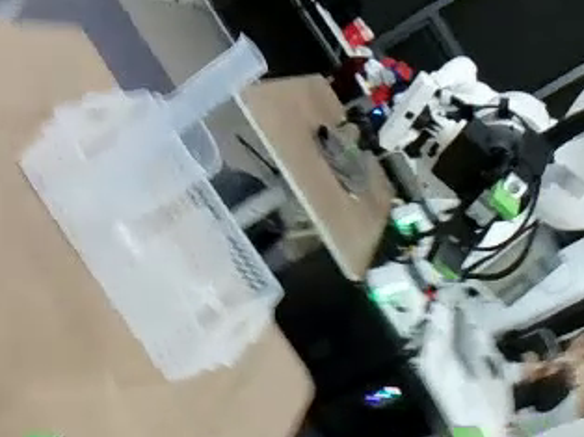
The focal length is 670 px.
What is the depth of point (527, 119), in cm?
64.2
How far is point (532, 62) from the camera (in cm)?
429.4
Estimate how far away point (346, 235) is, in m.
1.871
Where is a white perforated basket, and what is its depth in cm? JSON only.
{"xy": [105, 211], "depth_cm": 61.3}
